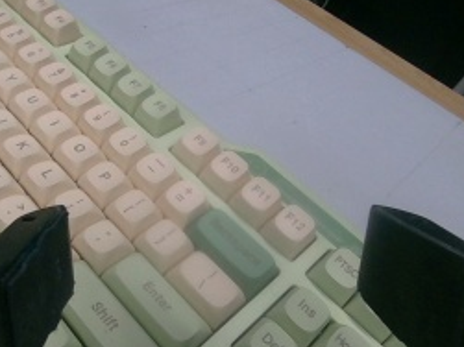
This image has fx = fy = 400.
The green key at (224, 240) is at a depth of 15.7 cm.
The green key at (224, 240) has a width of 1.7 cm.
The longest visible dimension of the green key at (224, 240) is 3.6 cm.
